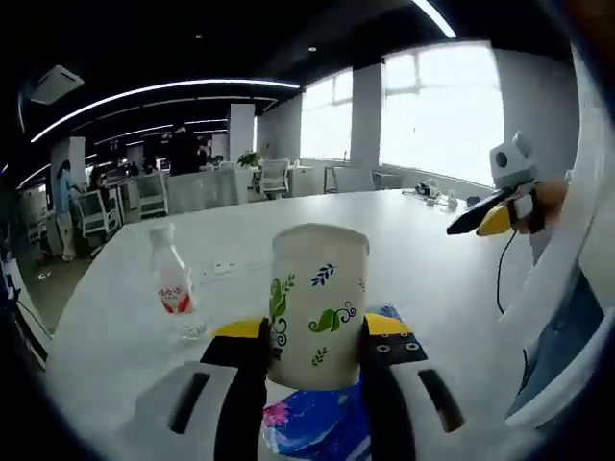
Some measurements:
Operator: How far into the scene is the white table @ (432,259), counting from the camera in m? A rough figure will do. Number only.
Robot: 0.49
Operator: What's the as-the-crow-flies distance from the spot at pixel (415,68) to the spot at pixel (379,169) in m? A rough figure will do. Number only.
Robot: 1.63
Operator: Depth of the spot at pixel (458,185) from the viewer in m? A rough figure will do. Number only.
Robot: 1.81
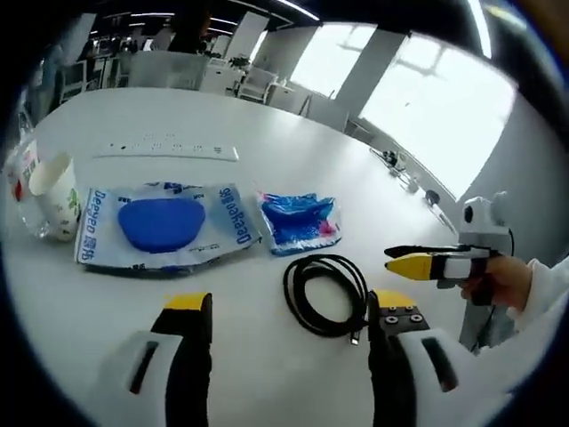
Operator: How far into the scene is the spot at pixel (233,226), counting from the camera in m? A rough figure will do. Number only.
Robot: 0.21
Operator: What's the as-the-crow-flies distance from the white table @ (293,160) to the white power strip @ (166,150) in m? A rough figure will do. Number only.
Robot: 0.30
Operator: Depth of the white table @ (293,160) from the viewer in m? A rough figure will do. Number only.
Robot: 0.46
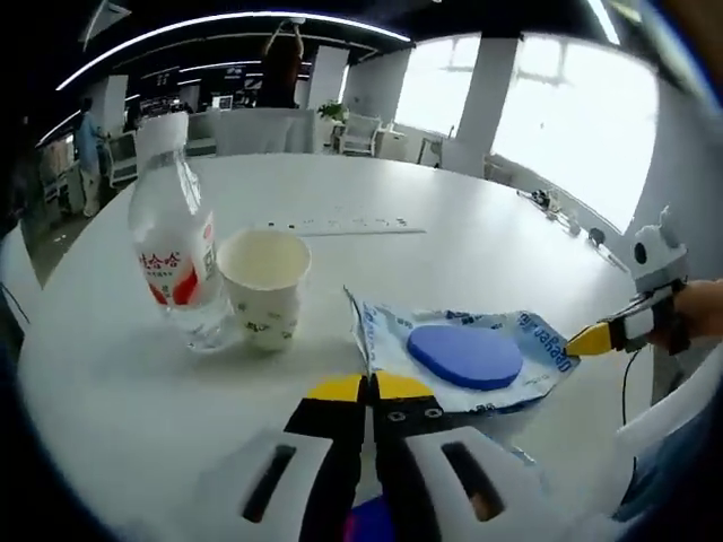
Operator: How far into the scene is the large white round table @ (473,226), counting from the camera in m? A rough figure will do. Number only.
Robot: 0.51
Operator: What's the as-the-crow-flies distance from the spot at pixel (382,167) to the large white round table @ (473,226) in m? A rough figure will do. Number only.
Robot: 0.44
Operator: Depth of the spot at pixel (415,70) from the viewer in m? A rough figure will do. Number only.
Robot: 3.03
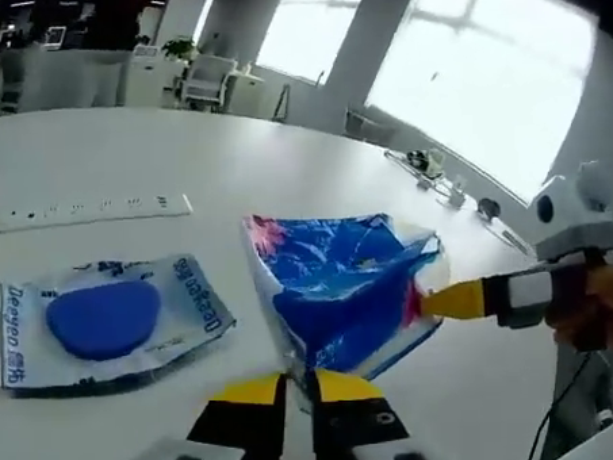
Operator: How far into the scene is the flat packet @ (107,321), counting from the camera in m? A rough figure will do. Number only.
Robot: 0.18
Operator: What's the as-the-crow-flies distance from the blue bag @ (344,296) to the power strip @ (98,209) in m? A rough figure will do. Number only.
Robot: 0.34
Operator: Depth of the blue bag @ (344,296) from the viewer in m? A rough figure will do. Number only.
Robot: 0.15
